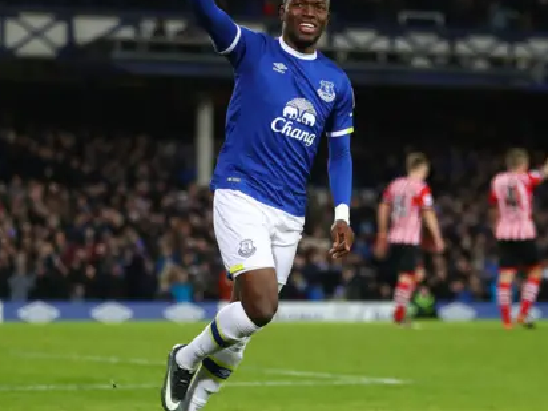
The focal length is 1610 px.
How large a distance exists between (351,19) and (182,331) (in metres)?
14.8

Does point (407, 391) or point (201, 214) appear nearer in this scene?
point (407, 391)

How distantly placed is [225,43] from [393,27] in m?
27.7

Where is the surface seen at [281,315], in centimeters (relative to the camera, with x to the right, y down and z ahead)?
(13, 192, 2804)

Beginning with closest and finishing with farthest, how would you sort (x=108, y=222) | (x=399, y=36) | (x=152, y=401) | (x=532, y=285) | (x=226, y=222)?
(x=226, y=222)
(x=152, y=401)
(x=532, y=285)
(x=108, y=222)
(x=399, y=36)

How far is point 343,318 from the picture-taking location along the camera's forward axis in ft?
92.5

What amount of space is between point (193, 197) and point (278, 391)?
61.9 ft

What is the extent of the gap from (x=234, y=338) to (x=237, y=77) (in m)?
1.41

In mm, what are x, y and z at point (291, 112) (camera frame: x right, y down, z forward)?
(96, -498, 8628)

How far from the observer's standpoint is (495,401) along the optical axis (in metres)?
12.3

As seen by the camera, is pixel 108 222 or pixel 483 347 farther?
pixel 108 222

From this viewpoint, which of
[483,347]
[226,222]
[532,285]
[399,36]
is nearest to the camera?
[226,222]

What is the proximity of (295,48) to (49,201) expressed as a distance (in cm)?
2134

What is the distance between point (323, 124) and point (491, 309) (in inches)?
810

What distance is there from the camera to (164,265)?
94.2ft

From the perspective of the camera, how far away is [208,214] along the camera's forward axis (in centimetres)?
3123

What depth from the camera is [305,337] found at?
21.4 metres

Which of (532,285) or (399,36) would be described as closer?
(532,285)

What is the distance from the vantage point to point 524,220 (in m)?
24.3

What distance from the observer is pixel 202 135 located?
34118 mm

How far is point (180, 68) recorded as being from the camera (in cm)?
3396

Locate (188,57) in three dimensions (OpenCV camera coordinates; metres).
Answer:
(-1.81, -3.11, 33.96)

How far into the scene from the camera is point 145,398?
39.5ft
